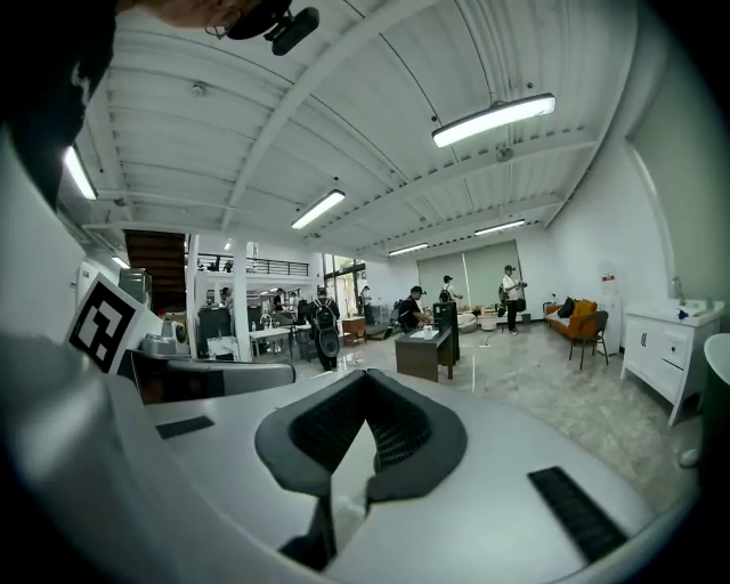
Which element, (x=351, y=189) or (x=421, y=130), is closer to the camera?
(x=421, y=130)

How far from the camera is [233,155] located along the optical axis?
142.5 centimetres

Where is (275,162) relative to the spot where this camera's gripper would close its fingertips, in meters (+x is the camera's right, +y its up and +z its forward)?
(-1.112, 1.574, 1.611)

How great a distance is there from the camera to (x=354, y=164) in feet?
6.462

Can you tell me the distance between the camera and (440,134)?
1.174m

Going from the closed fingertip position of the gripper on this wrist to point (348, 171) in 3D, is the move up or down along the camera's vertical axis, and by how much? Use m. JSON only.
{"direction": "up", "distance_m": 1.606}

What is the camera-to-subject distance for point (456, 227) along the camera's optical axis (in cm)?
369.4

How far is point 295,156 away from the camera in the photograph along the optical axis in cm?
170.0

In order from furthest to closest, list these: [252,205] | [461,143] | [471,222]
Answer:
1. [471,222]
2. [252,205]
3. [461,143]

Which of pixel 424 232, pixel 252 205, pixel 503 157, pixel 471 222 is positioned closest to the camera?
pixel 503 157

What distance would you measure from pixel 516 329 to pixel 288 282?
670.5cm

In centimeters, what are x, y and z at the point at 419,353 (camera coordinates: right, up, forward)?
(55.0, -70.0, 169.4)

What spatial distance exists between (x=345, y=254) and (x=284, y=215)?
2.226m

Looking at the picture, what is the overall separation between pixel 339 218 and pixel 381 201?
105.2cm

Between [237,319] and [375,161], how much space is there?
349.4 centimetres

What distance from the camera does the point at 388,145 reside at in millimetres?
1674

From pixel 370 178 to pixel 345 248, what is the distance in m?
2.856

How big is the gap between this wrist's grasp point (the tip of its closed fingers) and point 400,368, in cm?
195.7

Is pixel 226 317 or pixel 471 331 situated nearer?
pixel 226 317

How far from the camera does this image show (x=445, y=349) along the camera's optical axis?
2.257 m

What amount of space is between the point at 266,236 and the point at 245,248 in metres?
0.542

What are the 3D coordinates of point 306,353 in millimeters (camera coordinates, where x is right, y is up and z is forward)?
(-1358, -1514, 3641)

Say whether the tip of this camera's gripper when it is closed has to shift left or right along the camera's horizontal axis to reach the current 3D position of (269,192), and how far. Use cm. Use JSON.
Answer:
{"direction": "left", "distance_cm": 148.2}

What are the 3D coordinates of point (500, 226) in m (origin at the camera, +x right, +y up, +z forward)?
(3.041, 1.358, 3.248)

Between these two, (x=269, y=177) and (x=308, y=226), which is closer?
(x=269, y=177)

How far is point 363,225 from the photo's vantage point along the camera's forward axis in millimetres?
3864

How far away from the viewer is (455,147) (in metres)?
1.659
